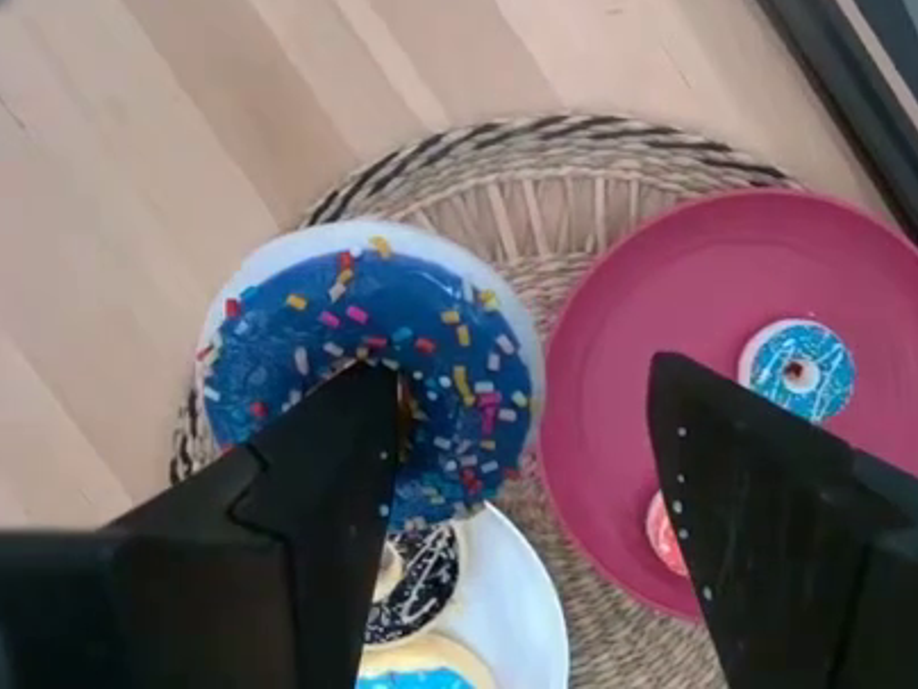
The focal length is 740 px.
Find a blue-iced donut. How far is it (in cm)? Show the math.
Pixel: (794, 367)
Edges: (751, 339), (852, 392)
Apparent span = sqrt((852 - 751)**2 + (392 - 339)**2) = 114 px
True span ~ 5.0 cm
Distance = focal length * true span / apparent span = 740 * 5.0 / 114 = 32.5 cm
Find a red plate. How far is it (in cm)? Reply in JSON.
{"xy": [764, 255], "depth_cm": 32.9}
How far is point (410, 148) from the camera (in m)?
0.339
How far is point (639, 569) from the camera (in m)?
0.333
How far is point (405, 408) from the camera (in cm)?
9.8
